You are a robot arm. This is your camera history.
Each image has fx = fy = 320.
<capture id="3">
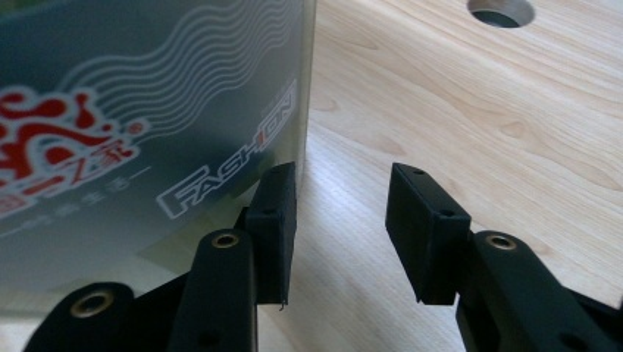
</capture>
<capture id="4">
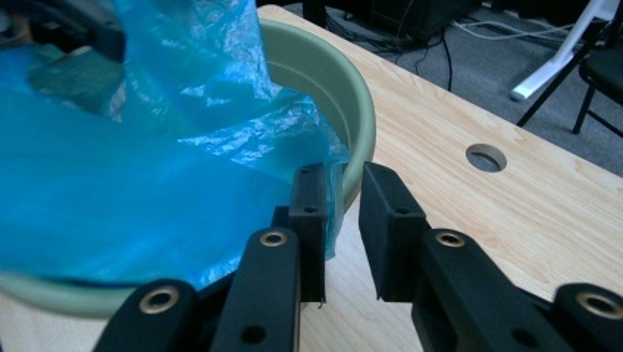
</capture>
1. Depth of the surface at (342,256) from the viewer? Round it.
33cm
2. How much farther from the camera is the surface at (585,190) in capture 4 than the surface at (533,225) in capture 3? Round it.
22cm
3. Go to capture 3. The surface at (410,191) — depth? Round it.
9cm
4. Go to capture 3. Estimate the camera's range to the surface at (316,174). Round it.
18cm
